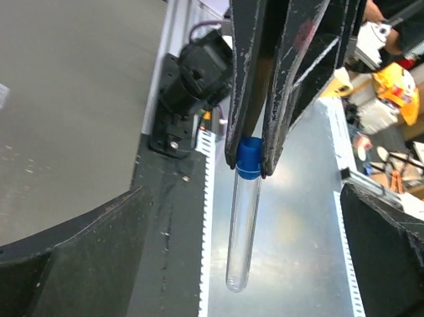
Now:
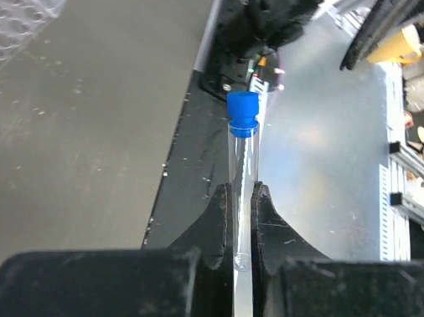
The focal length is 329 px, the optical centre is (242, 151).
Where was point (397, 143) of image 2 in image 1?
[347, 169]
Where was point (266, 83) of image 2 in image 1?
[212, 134]
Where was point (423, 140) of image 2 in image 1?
[384, 158]
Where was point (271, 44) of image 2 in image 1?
[211, 102]
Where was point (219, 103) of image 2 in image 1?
[168, 160]
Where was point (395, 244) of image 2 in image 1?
hidden
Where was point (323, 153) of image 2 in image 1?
[277, 190]
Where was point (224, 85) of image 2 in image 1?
[172, 143]
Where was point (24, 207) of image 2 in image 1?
out of view
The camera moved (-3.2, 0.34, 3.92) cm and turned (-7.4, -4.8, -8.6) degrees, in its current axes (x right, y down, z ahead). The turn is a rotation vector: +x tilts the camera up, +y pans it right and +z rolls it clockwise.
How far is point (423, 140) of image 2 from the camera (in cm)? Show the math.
Match in image 1: (384, 158)
Lens distortion: small
Corrected for the turn = (384, 158) rotated by (7.4, 4.8, 8.6) degrees = (419, 139)
Parallax in x = 419 - 423 = -4 px, too small to triangulate
Depth by eye ≈ 290.2 cm
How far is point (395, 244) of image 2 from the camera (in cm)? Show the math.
Match in image 1: hidden, so can't triangulate
Depth by eye ≈ 67.6 cm
